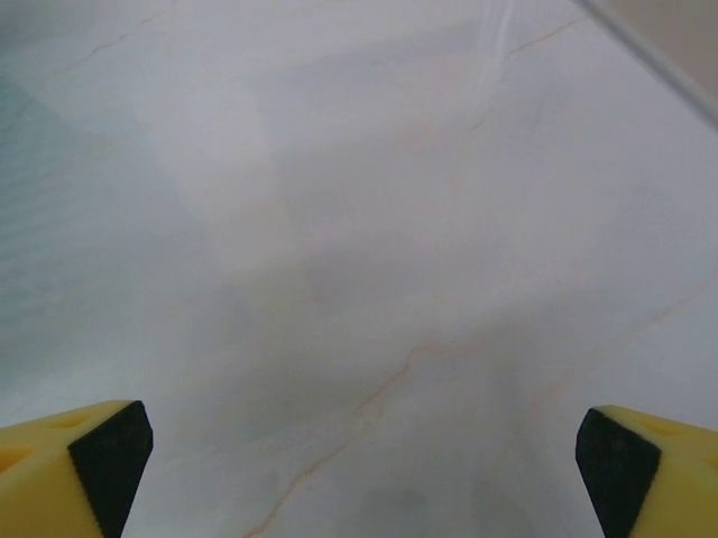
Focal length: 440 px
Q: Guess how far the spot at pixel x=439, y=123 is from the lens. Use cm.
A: 22.6 cm or so.
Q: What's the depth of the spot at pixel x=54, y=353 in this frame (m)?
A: 0.170 m from the camera.
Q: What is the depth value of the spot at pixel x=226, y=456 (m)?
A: I'd estimate 0.149 m.
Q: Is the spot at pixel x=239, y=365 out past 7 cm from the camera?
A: yes
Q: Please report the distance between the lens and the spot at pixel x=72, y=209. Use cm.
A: Depth: 20.7 cm.
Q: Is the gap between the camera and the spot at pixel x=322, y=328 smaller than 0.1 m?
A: no
